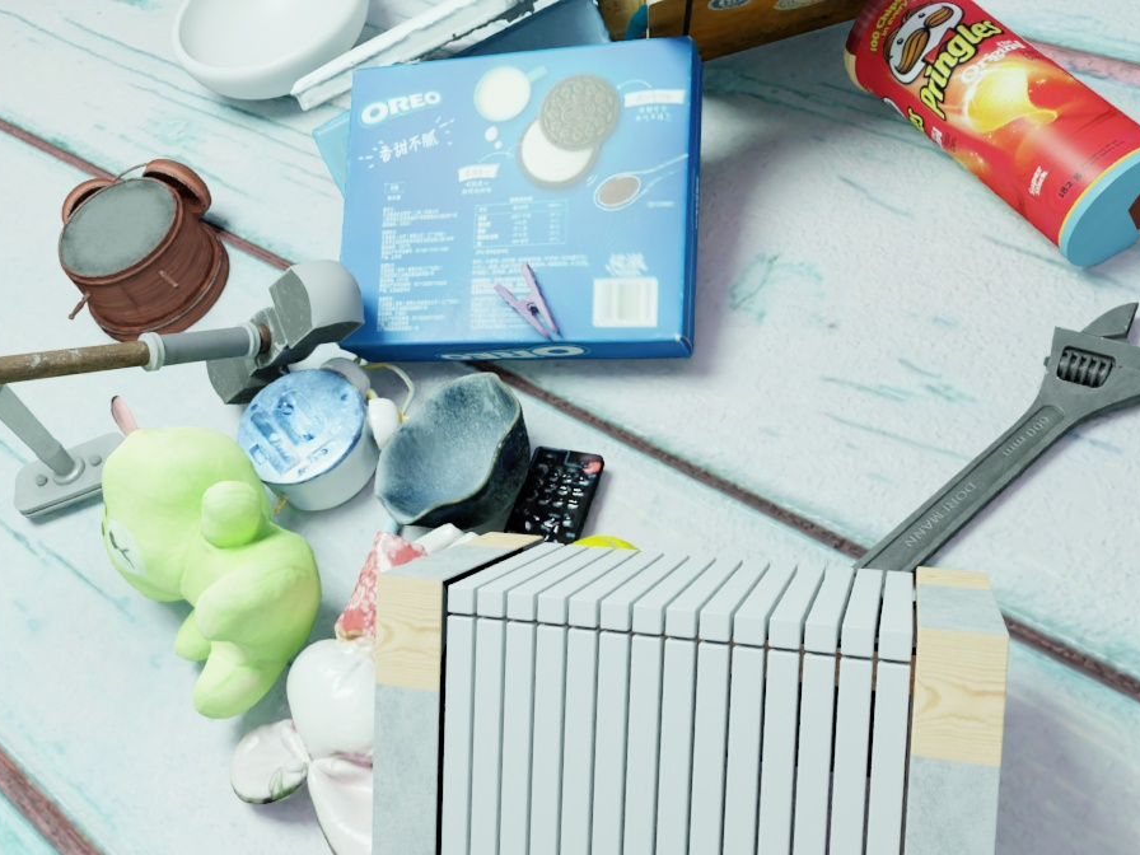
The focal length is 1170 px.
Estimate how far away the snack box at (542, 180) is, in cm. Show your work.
Opposite edges: (343, 194), (699, 194)
Physical span ≈ 23.6 cm
Apparent span = 699 - 343 = 356 px
Depth = focal length · physical span / apparent span = 1170 · 23.6 / 356 = 77.6 cm
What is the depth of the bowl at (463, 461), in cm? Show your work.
Opposite edges: (475, 372), (475, 531)
Physical span ≈ 9.7 cm
Apparent span = 531 - 372 = 159 px
Depth = focal length · physical span / apparent span = 1170 · 9.7 / 159 = 71.4 cm
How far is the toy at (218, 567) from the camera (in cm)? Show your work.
Opposite edges: (112, 398), (275, 681)
Physical span ≈ 19.8 cm
Apparent span = √((275 - 112)² + (681 - 398)²) = 327 px
Depth = focal length · physical span / apparent span = 1170 · 19.8 / 327 = 70.8 cm
